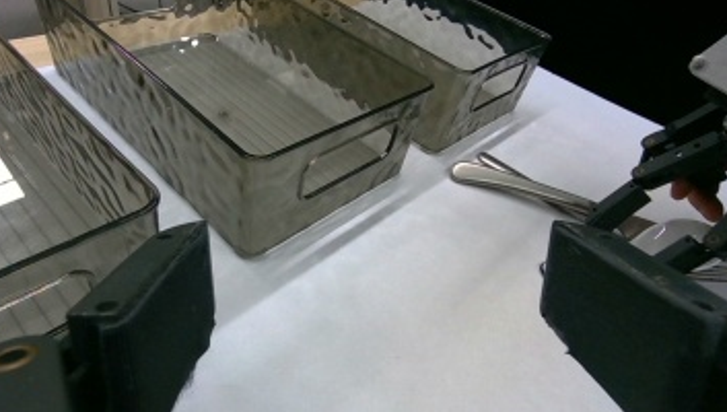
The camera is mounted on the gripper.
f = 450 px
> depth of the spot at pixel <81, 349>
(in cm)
About 6.2 centimeters
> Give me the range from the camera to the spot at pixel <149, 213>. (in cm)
About 17.3 centimeters
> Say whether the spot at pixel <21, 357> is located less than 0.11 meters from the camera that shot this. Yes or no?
Yes
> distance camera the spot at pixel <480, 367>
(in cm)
About 24.1 centimeters
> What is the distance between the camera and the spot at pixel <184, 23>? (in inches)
About 16.4 inches
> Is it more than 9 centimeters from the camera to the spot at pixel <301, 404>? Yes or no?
Yes
